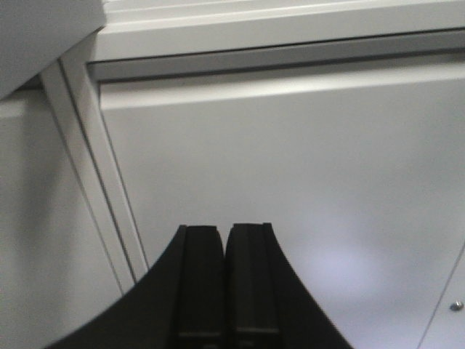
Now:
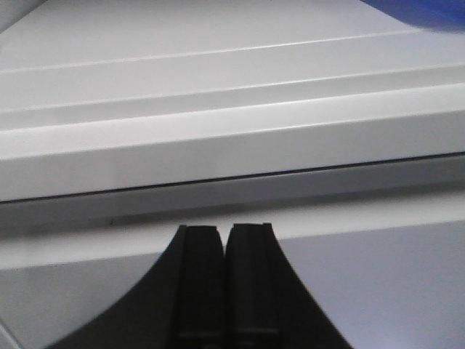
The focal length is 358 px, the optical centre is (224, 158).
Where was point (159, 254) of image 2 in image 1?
[209, 101]
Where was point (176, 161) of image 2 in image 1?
[223, 35]
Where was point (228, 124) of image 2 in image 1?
[251, 15]
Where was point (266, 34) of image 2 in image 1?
out of view
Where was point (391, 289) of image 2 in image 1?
[347, 134]
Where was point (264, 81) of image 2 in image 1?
out of view
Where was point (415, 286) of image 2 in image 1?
[363, 134]
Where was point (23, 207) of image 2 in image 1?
[138, 63]
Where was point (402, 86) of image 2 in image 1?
out of view
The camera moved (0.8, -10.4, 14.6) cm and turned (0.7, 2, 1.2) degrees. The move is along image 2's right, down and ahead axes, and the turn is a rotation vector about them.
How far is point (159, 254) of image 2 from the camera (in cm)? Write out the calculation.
Same point in image 1: (209, 101)
Lens distortion: small
Without the rotation = (209, 101) rotated by (-0.7, -2, -1.2) degrees = (195, 106)
Shift in y = 106 - 254 = -148 px
Pixels from centre = 106 - 158 = -52 px
Depth = (focal length * move down - pixels from centre * move ahead) / shift = (358 * (-10.4) - (-52) * 14.6) / (-148) = (-3723.2 - (-759.2)) / (-148) = -2964 / (-148) = 20.0 cm
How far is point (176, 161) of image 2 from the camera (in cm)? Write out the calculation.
Same point in image 1: (223, 35)
Lens distortion: small
Without the rotation = (223, 35) rotated by (-0.7, -2, -1.2) degrees = (208, 40)
Shift in y = 40 - 161 = -121 px
Pixels from centre = 40 - 158 = -118 px
Depth = (focal length * move down - pixels from centre * move ahead) / shift = (358 * (-10.4) - (-118) * 14.6) / (-121) = (-3723.2 - (-1722.8)) / (-121) = -2000.4 / (-121) = 16.5 cm
